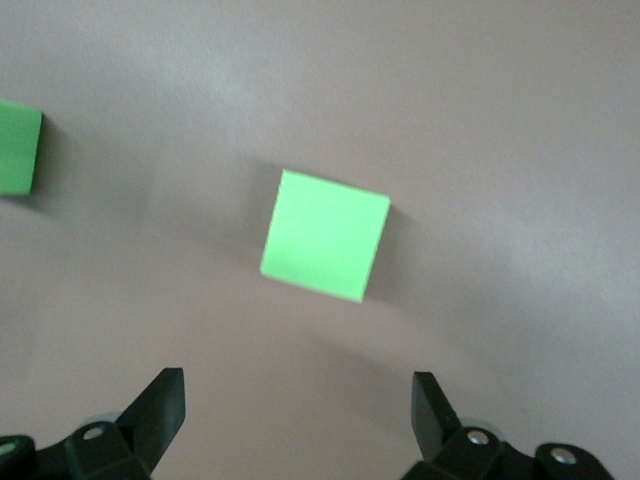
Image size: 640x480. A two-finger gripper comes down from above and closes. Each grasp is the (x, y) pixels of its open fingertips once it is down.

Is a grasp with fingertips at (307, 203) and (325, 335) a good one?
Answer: No

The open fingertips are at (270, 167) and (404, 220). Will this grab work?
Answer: Yes

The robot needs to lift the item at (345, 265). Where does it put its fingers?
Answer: [[263, 214], [389, 247]]

